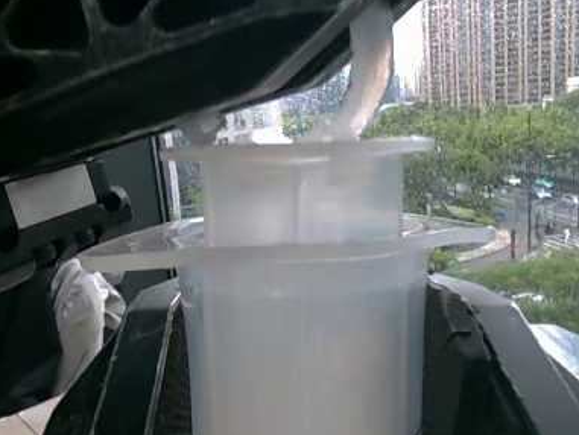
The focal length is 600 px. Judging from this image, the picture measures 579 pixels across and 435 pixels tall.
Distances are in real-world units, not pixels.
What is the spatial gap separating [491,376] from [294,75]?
0.137ft

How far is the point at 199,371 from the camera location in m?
0.082

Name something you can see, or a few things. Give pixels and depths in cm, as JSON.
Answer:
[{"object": "white plunger", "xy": [362, 60], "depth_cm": 7.8}, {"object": "syringe", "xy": [310, 394], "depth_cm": 7.6}]

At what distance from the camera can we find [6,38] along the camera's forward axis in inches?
2.58

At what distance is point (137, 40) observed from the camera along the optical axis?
6.2 cm

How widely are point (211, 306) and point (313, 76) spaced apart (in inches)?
1.29

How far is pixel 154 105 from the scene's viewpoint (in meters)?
0.068

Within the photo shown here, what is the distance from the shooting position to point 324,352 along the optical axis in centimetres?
7.6

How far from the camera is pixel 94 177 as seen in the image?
10.3cm

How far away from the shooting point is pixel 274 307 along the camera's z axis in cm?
7.6

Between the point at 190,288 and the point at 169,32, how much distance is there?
3.5 centimetres

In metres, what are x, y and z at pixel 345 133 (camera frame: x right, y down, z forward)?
(0.007, -0.010, 0.076)

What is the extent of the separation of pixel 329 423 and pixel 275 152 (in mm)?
35

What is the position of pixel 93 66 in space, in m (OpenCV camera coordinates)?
(-0.021, -0.016, 0.064)

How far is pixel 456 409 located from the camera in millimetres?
73
